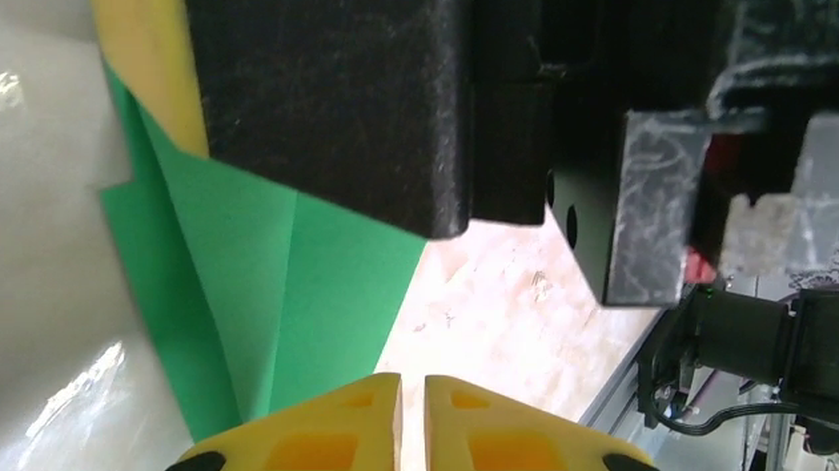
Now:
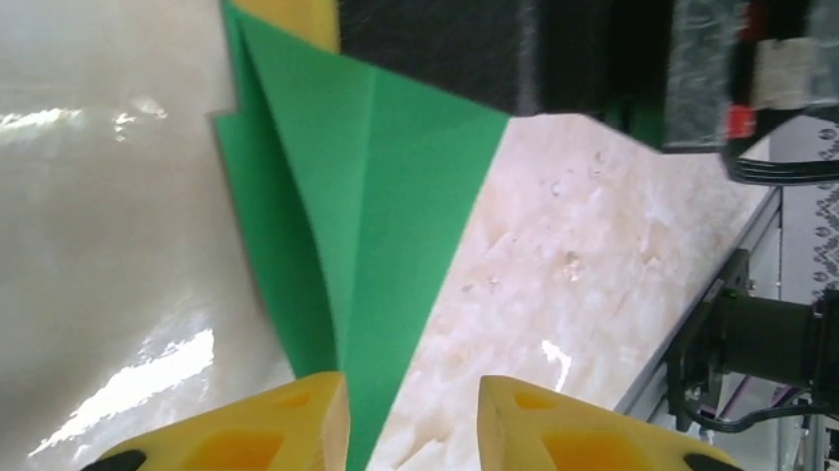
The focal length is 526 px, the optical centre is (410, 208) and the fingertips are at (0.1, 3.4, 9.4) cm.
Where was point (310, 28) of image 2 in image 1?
[176, 125]
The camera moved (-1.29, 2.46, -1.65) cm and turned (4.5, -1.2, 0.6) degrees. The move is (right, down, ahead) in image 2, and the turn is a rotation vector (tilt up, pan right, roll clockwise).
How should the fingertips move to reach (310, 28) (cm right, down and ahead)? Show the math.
Match in image 1: (176, 125)
Lens distortion: small
Corrected for the turn = (176, 125) rotated by (-4.5, 1.2, -0.6) degrees = (190, 170)
Disparity in y = 170 - 28 = 142 px
Pixels from centre = 170 - 208 = -38 px
Depth = (focal length * move down - pixels from centre * move ahead) / disparity = (526 * 2.46 - (-38) * (-1.65)) / 142 = (1293.96 - 62.7) / 142 = 1231.26 / 142 = 8.7 cm
Right of the camera = (x - centre x) * depth / focal length = (310 - 410) * 8.7 / 526 = -1.7 cm
Down from the camera = (y - centre y) * depth / focal length = (28 - 208) * 8.7 / 526 = -3.0 cm
From the fingertips = (right, down, depth) - fingertips = (-1.7, -3.0, 8.7) - (0.1, 3.4, 9.4) = (-1.8, -6.4, -0.7) cm
Between the fingers? no
